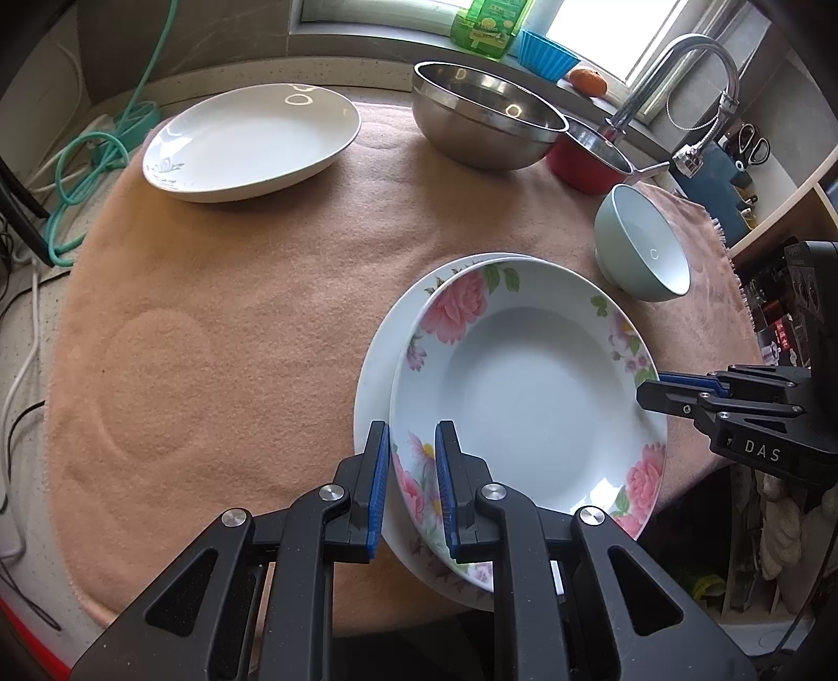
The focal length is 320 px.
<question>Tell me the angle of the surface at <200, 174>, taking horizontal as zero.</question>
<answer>7°.</answer>
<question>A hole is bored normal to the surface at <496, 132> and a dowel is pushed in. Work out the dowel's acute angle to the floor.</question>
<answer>6°.</answer>
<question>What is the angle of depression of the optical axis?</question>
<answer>63°.</answer>
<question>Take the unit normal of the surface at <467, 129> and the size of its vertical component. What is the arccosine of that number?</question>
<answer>78°.</answer>
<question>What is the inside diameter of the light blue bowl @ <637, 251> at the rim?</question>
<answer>10.3cm.</answer>
